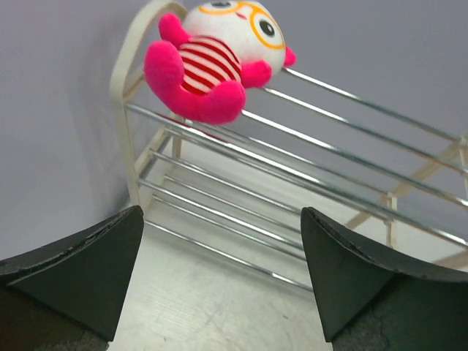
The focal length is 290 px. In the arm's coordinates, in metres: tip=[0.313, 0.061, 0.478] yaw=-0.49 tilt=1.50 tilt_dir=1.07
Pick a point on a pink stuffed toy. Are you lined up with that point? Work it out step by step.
Pink stuffed toy: at (228, 49)
Spot straight below the gripper: (180, 331)
Offset right in the image ≈ 0.005 m
Offset up in the image ≈ 0.217 m
Image right, in the arm's axes = (cos(yaw), sin(yaw)) = (cos(-0.49), sin(-0.49)) = (0.882, -0.471)
Image up, in the arm's axes = (-sin(yaw), cos(yaw)) = (0.471, 0.882)
Move = offset right · image right + offset up · image up = 0.005 · (0.882, -0.471) + 0.217 · (0.471, 0.882) = (0.107, 0.189) m
Goal = tip + move = (0.313, 0.061) + (0.107, 0.189) = (0.420, 0.250) m
Distance to move = √(0.107² + 0.189²) = 0.217 m
Lined up (within 0.02 m)? 0.217 ≥ 0.02, so no
